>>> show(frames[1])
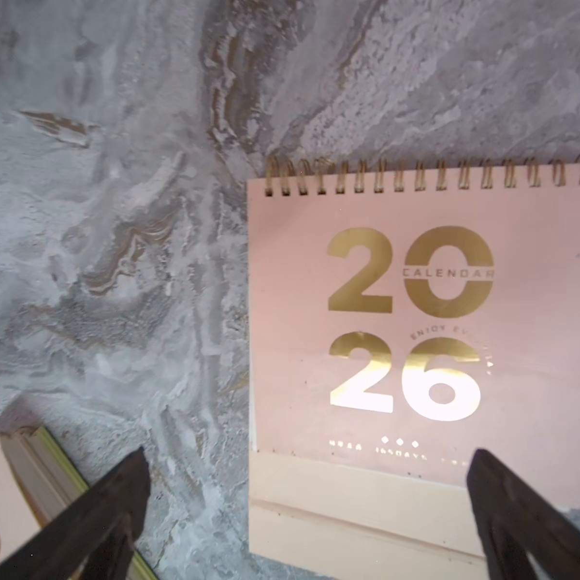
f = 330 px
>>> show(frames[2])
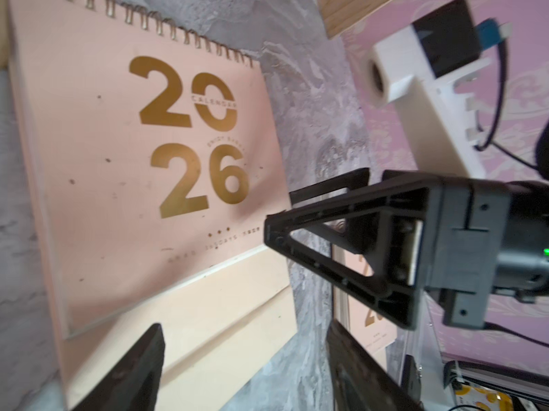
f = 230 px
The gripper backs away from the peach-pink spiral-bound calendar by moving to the right.
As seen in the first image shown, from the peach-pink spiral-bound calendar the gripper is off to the left.
